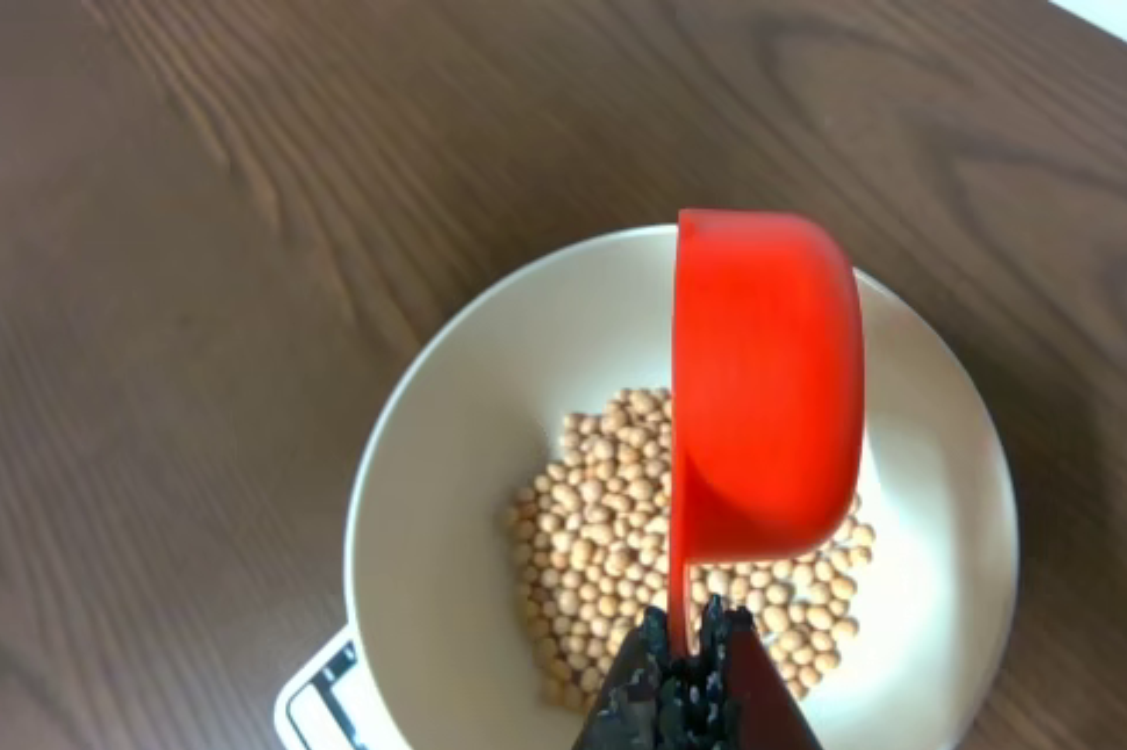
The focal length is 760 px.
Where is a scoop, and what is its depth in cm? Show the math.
Pixel: (765, 316)
Opposite edges: (675, 430), (861, 433)
Apparent span = sqrt((861 - 675)**2 + (433 - 430)**2) = 186 px
True span ~ 2.4 cm
Depth = focal length * true span / apparent span = 760 * 2.4 / 186 = 9.8 cm
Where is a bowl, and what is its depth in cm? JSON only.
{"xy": [561, 337], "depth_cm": 24.1}
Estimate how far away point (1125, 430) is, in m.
0.281
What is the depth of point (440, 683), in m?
0.198
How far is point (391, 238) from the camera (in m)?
0.361
